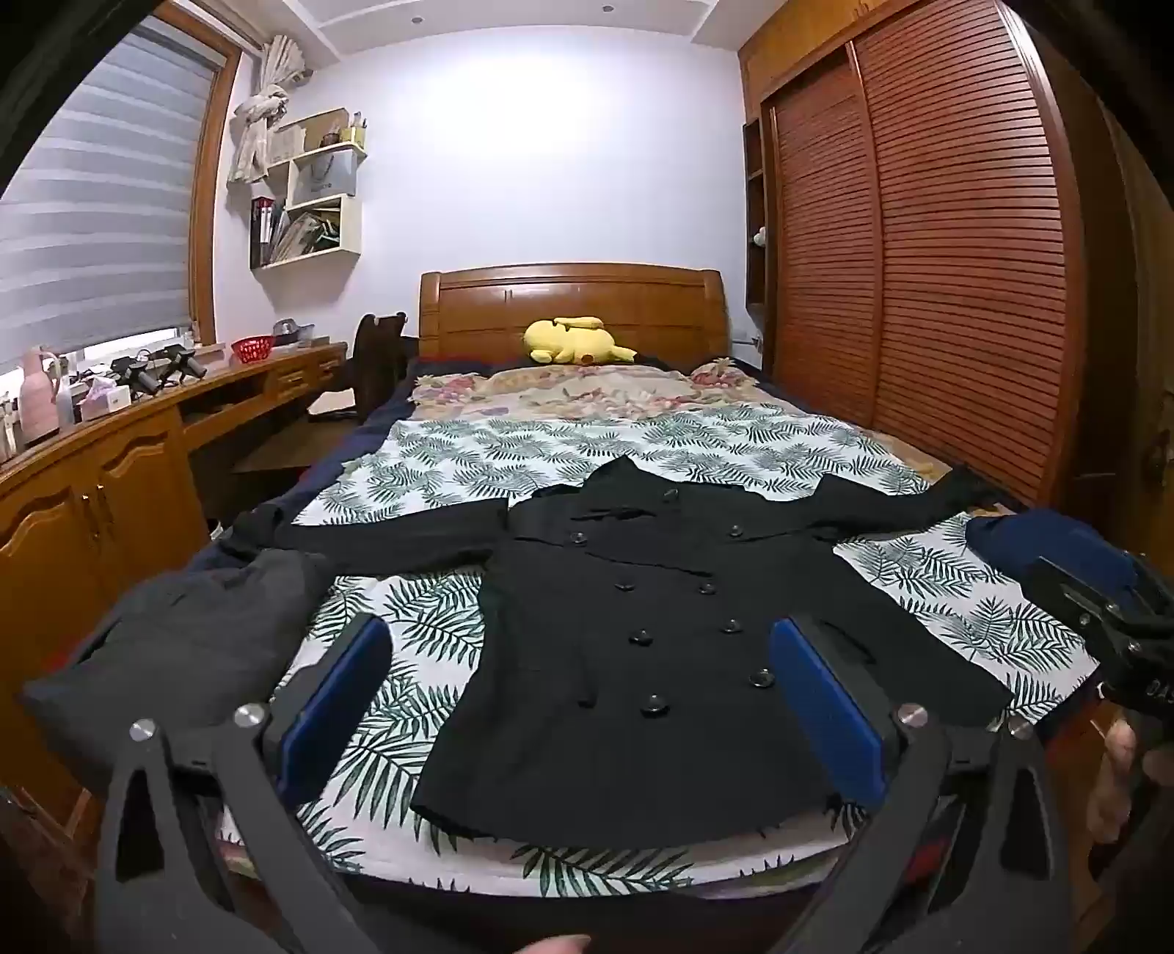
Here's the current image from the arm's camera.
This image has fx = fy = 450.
1. Does `assert z(the yellow plush toy) >= z(the black coat)` pass, with z the distance along the camera's optical axis?
Options: no | yes
yes
2. In a depth map where nearer surfaces are rendered brighter, which of the yellow plush toy or the black coat would appear brighter?
Options: the black coat | the yellow plush toy
the black coat
